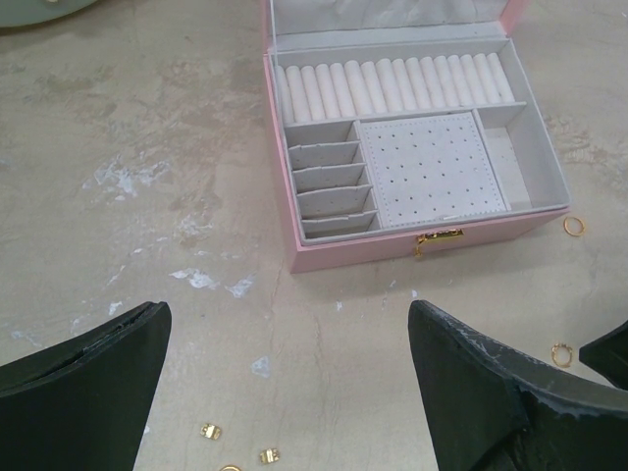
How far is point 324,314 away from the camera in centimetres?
37.0

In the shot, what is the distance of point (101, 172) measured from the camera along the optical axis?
0.38m

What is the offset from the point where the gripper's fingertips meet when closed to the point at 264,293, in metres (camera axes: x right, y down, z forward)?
(-0.034, 0.025, 0.221)

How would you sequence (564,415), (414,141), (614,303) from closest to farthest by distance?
(564,415)
(414,141)
(614,303)

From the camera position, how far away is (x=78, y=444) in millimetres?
88

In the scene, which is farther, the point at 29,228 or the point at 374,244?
the point at 29,228

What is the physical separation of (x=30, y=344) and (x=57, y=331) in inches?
0.85

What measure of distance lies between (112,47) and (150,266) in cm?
23.3

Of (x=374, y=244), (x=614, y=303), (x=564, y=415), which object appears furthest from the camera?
(x=614, y=303)

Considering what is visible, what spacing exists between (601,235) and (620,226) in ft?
0.08

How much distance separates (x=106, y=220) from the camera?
37.0 cm

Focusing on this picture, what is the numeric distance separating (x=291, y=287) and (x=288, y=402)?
0.10 m

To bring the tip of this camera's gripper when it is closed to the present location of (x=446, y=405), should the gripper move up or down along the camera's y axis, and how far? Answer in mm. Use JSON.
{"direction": "down", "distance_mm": 18}

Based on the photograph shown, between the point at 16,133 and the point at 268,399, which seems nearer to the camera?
the point at 268,399

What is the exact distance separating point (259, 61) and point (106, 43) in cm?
15.5

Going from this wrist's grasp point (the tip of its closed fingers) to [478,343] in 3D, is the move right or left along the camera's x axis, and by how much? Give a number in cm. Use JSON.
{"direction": "right", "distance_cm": 4.9}

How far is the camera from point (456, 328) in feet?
0.36

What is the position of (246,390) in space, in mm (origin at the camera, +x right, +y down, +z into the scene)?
(-55, 127, 344)

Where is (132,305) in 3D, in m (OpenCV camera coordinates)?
(-0.153, 0.059, 0.352)

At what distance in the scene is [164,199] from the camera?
38.3cm

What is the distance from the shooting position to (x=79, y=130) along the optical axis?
391 millimetres

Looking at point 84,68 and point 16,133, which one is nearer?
point 16,133

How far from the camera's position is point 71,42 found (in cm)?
41.8

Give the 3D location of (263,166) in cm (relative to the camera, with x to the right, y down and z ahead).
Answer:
(-4.9, -6.6, 40.6)

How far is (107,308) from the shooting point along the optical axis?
1.143ft

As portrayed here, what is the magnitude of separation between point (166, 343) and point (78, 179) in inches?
11.75

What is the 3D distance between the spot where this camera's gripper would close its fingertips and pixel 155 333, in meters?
0.04
